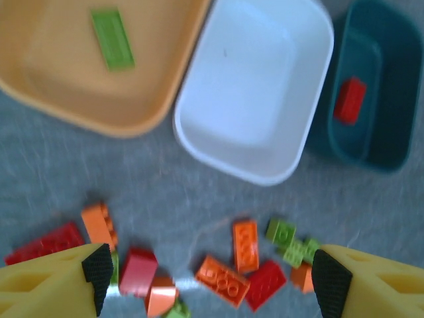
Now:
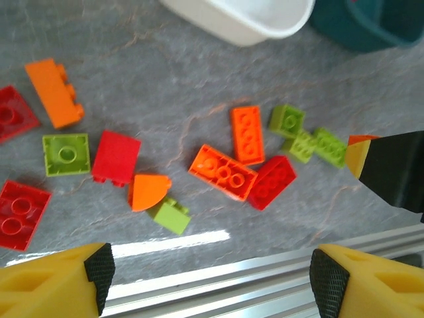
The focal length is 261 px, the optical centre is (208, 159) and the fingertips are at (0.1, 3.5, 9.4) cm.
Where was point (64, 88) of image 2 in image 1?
[105, 226]
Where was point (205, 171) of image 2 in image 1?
[208, 279]
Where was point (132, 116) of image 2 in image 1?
[153, 233]
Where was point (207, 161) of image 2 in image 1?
[209, 271]
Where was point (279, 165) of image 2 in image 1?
[271, 272]
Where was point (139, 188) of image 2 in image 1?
[154, 298]
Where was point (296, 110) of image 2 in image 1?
[289, 224]
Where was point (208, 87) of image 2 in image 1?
[215, 206]
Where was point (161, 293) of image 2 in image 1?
out of view
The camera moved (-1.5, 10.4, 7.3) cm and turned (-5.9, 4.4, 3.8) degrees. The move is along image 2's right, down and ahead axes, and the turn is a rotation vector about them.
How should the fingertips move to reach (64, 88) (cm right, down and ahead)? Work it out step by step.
Match in image 1: (105, 226)
Lens distortion: small
Without the rotation = (105, 226) rotated by (5.9, -4.4, -3.8) degrees = (88, 207)
Parallax in y = 207 - 88 = 119 px
Pixels from centre = 207 - 159 = 48 px
Depth = (focal length × move down - pixels from centre × move ahead) / parallax = (261 × 10.4 - 48 × 7.3) / 119 = (2714.4 - 350.4) / 119 = 2364 / 119 = 19.9 cm
Right of the camera ≈ -11.2 cm
Down from the camera ≈ -5.4 cm
From the fingertips = (right, down, depth) - fingertips = (-11.2, -5.4, 19.9) - (0.1, 3.5, 9.4) = (-11.3, -8.9, 10.5) cm
Between the fingers? no
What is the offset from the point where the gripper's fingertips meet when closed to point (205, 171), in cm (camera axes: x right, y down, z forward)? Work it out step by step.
Match in image 1: (208, 279)
Lens distortion: small
Without the rotation = (208, 279) rotated by (5.9, -4.4, -3.8) degrees = (195, 248)
Parallax in y = 248 - 171 = 77 px
Pixels from centre = 248 - 159 = 89 px
Depth = (focal length × move down - pixels from centre × move ahead) / parallax = (261 × 10.4 - 89 × 7.3) / 77 = (2714.4 - 649.7) / 77 = 2064.7 / 77 = 26.8 cm
Right of the camera = (x - centre x) × depth / focal length = (205 - 208) × 26.8 / 261 = -0.3 cm
Down from the camera = (y - centre y) × depth / focal length = (171 - 159) × 26.8 / 261 = 1.2 cm
From the fingertips = (right, down, depth) - fingertips = (-0.3, 1.2, 26.8) - (0.1, 3.5, 9.4) = (-0.4, -2.3, 17.4) cm
Between the fingers? no
